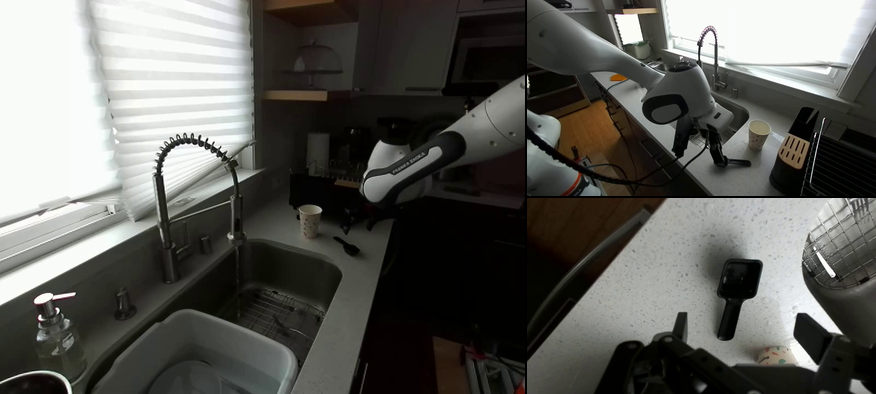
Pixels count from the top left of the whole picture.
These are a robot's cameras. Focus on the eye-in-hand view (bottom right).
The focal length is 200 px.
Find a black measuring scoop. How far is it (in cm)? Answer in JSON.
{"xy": [734, 299], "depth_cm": 23.3}
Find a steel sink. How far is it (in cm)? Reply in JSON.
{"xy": [851, 309], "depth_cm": 48.2}
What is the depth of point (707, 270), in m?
0.231
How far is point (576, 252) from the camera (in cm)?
120.2
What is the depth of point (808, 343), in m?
0.140
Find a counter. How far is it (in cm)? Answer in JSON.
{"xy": [657, 288], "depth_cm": 24.5}
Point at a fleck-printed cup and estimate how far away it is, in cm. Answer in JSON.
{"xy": [776, 356], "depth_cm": 30.1}
